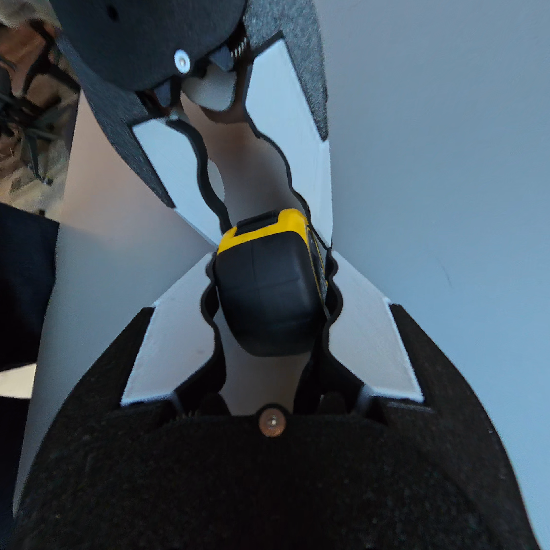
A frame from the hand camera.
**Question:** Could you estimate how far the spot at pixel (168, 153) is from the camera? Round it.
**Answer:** Roughly 12 centimeters.

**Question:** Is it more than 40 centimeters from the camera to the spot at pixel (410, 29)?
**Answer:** No.

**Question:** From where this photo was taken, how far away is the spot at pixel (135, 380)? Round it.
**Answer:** Roughly 6 centimeters.

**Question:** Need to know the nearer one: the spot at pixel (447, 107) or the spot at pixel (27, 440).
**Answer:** The spot at pixel (447, 107).

